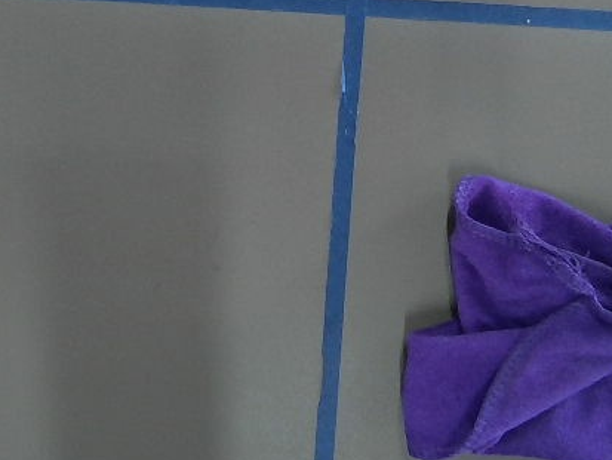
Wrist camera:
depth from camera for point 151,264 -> 35.6 cm
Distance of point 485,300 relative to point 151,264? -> 16.9 cm
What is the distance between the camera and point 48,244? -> 35.5 cm
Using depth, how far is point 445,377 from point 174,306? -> 14.1 cm
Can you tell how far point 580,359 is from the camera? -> 32.4 cm
